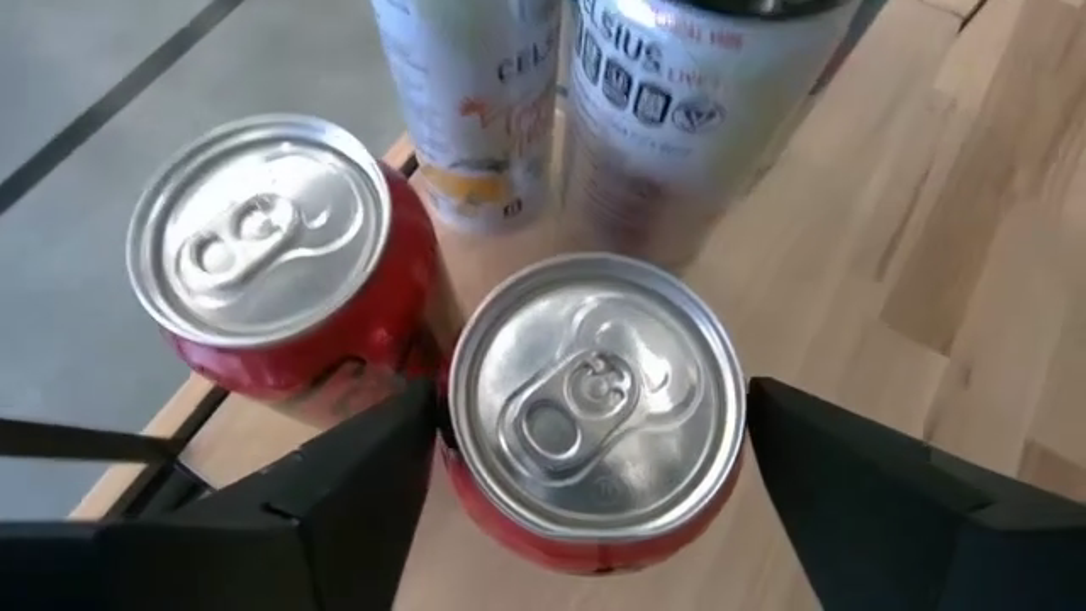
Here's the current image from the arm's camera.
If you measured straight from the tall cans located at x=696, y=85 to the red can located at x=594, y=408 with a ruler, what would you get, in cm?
6.4 cm
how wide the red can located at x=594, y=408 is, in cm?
5.0 cm
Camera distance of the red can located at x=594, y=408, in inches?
3.5 in
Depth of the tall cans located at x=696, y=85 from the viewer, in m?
0.104 m
